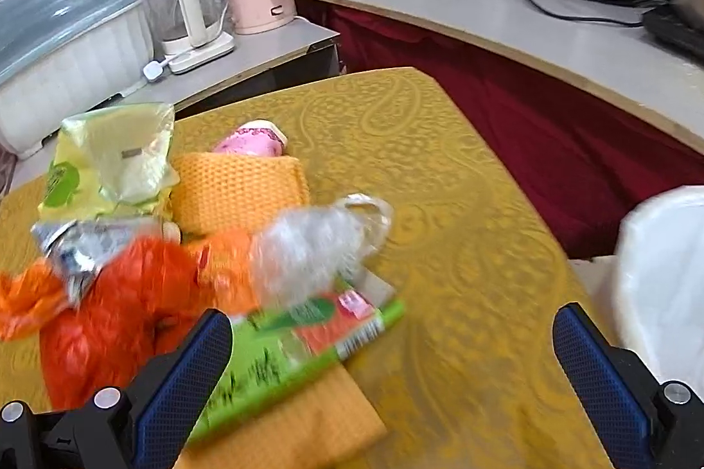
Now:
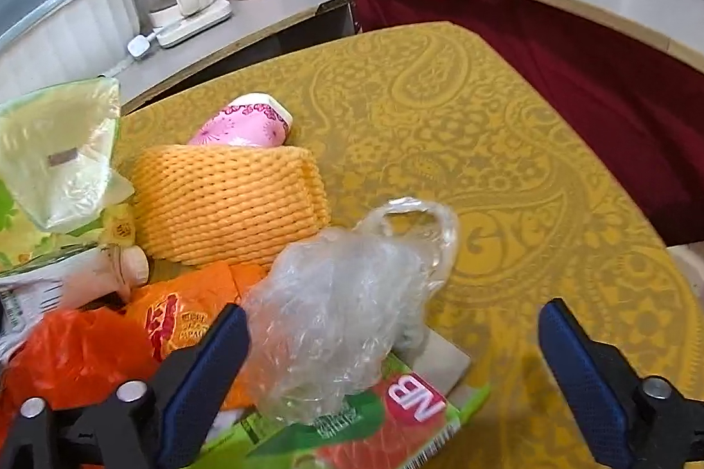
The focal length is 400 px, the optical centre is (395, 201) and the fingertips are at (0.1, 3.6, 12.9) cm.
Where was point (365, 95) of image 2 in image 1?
[341, 125]
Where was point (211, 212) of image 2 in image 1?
[232, 198]
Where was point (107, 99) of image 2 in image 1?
[165, 116]
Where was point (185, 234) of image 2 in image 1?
[212, 213]
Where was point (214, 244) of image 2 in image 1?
[232, 219]
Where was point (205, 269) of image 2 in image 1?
[226, 233]
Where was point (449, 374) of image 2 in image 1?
[379, 296]
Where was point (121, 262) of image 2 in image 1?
[163, 230]
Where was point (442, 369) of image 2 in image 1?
[375, 293]
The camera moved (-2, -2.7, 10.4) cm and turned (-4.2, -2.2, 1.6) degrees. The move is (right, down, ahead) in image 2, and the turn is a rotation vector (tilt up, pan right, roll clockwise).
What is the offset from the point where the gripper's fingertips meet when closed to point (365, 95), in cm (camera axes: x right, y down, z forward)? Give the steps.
Same point in image 1: (341, 125)
Lens distortion: small
Without the rotation = (341, 125) rotated by (4.2, 2.2, -1.6) degrees = (353, 96)
Disparity in x = 353 - 365 = -12 px
Pixels from centre = 353 - 395 = -42 px
Depth = (focal length * move right - pixels from centre * move ahead) / disparity = (400 * (-2) - (-42) * 10.4) / (-12) = (-800 - (-436.8)) / (-12) = -363.2 / (-12) = 30.3 cm
Right of the camera: about -2.3 cm
Down from the camera: about -8.2 cm
From the fingertips = (right, down, depth) - fingertips = (-2.3, -8.2, 30.3) - (0.1, 3.6, 12.9) = (-2.4, -11.8, 17.4) cm
Is that point where the fingertips would close? no
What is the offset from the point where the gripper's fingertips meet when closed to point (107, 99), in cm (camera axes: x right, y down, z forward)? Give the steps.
Same point in image 1: (165, 116)
Lens distortion: too large to triangulate
Estimated depth: about 15.7 cm
Right of the camera: about -14.4 cm
Down from the camera: about -5.1 cm
From the fingertips = (right, down, depth) - fingertips = (-14.4, -5.1, 15.7) - (0.1, 3.6, 12.9) = (-14.5, -8.7, 2.8) cm
Is that point where the fingertips would close? no
